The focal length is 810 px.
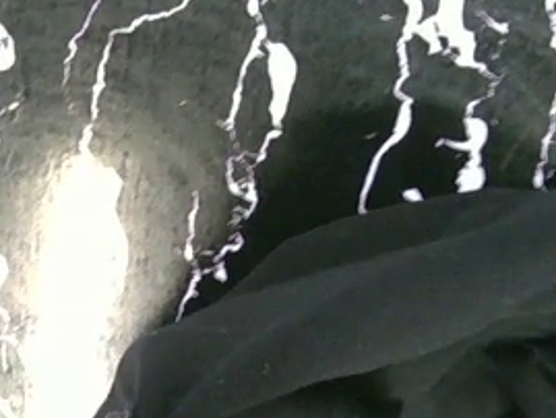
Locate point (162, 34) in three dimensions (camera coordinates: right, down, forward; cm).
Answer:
(-4.0, -6.0, 28.5)

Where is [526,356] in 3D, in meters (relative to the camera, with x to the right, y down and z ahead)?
(0.082, 0.050, 0.278)

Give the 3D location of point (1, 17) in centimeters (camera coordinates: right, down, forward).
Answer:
(-9.7, -6.7, 28.2)

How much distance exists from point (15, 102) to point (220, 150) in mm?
75

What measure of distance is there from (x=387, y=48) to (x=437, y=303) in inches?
4.05

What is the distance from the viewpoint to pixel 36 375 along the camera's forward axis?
300 millimetres

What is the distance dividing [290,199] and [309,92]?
3.7 centimetres

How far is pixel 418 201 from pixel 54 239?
0.428 feet

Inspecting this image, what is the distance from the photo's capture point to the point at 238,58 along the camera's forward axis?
0.944ft

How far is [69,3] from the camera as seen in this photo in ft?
0.926

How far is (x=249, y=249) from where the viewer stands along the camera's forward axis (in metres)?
0.297

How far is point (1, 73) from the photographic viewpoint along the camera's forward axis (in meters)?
0.284

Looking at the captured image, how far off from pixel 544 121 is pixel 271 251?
0.335 ft

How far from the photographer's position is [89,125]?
0.946ft

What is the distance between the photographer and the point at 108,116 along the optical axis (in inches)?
11.34

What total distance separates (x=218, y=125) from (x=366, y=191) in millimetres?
58

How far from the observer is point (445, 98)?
0.293 m

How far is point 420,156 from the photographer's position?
0.969 feet
